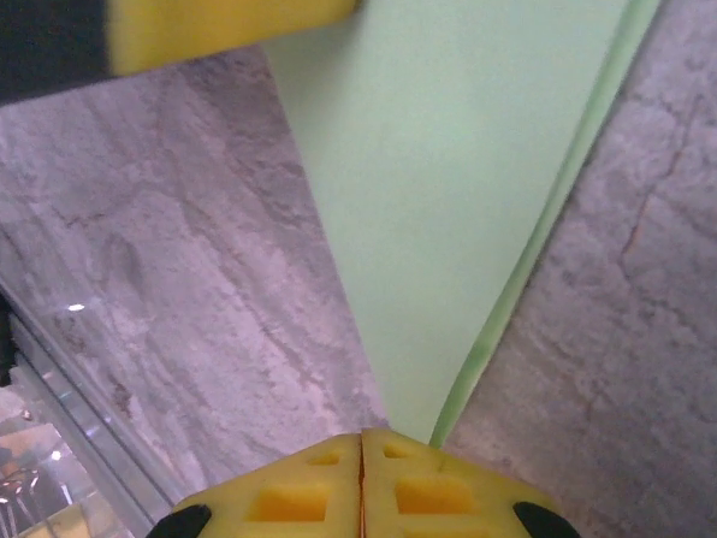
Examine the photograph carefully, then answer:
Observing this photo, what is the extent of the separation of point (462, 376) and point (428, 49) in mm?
53

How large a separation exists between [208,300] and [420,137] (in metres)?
0.082

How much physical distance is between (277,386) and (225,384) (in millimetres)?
25

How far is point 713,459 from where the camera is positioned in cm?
6.2

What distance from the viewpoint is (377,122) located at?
0.080 metres

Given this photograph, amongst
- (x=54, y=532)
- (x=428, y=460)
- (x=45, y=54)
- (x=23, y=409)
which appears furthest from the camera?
(x=23, y=409)

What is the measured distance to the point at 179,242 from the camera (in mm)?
132

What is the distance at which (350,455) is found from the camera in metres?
0.079

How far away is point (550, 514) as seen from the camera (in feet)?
0.199

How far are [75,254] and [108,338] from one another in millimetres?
36

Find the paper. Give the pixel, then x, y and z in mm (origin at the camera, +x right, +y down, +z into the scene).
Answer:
(452,167), at (15, -16, 73)

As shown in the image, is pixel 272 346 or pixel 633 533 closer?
pixel 633 533

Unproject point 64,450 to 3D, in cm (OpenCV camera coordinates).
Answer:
(-17.3, 10.7, 27.1)

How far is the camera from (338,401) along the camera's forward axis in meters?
0.107

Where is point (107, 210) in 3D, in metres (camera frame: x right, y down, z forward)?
(-0.084, -0.020, 0.156)

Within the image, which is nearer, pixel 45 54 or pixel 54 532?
pixel 45 54

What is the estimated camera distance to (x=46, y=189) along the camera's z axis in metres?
0.187

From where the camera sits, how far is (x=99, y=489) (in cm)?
24.9
